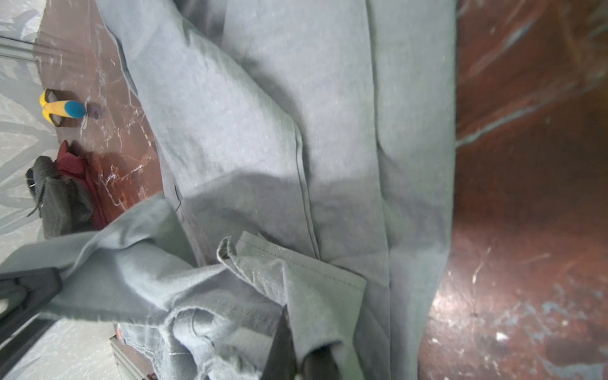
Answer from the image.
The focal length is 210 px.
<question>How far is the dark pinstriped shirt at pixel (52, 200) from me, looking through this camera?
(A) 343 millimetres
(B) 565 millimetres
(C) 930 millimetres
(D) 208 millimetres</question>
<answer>(A) 343 millimetres</answer>
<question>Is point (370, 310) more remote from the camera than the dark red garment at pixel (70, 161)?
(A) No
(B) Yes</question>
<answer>(A) No</answer>
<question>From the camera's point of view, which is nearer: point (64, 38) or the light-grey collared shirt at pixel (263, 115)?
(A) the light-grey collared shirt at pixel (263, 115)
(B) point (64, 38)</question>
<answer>(A) the light-grey collared shirt at pixel (263, 115)</answer>
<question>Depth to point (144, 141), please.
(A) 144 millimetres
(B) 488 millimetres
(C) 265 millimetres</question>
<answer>(C) 265 millimetres</answer>
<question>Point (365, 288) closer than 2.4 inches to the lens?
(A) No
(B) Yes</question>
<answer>(A) No</answer>
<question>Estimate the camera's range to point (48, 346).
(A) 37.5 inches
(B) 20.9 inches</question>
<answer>(B) 20.9 inches</answer>
